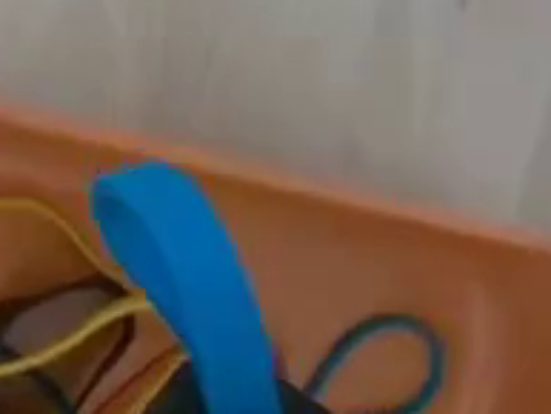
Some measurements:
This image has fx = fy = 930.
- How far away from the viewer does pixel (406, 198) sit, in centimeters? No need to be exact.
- Roughly 23cm from the viewpoint.
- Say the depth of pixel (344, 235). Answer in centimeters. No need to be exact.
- I'd estimate 23cm.
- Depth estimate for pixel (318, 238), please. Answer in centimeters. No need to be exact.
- Somewhere near 23cm.
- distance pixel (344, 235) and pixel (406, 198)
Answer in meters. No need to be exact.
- About 0.02m, straight-line.
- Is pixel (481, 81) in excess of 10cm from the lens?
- Yes
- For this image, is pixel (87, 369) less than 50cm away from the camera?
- Yes
